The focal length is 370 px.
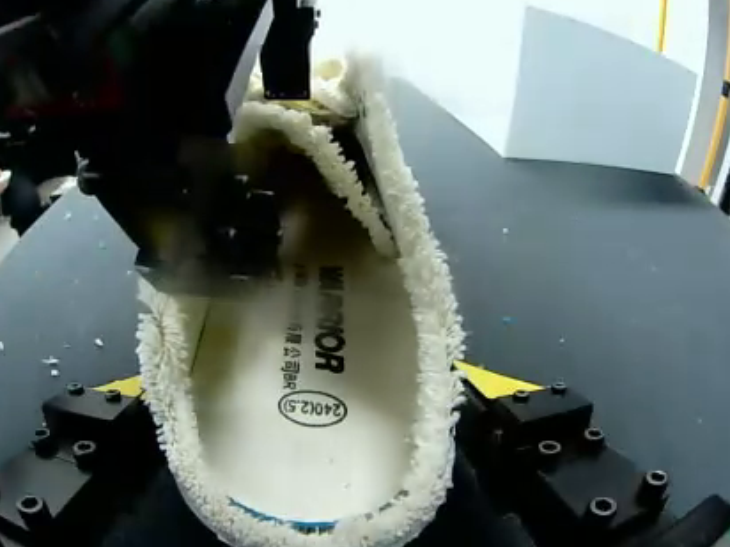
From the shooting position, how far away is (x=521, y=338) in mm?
150

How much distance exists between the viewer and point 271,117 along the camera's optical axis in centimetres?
10.3

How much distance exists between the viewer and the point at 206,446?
0.248ft

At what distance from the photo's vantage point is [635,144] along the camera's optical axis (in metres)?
0.318

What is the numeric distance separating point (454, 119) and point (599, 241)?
0.246 m

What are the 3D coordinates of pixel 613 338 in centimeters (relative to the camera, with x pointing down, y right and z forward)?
(3.4, 12.0, 14.9)

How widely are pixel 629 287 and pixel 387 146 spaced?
6.93 inches

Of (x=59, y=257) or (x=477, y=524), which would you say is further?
(x=59, y=257)

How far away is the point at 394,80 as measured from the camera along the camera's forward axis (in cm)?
56.9

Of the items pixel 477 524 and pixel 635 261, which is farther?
pixel 635 261

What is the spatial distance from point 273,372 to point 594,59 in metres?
0.360

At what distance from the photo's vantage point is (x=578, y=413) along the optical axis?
71 mm

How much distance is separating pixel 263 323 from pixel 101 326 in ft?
0.277

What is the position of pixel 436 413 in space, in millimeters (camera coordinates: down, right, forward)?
(30, 16, 75)

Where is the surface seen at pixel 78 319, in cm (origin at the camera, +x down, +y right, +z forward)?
(2.5, -12.9, 13.4)

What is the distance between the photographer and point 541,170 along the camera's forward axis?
0.297m

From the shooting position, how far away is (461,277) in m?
0.181

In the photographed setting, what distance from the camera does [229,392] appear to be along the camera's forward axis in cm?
9.2

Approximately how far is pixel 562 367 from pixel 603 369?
0.072ft

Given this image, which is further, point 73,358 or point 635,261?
point 635,261

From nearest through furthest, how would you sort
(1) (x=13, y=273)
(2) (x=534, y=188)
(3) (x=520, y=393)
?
(3) (x=520, y=393), (1) (x=13, y=273), (2) (x=534, y=188)

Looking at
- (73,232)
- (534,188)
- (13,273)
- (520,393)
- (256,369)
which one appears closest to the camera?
(520,393)
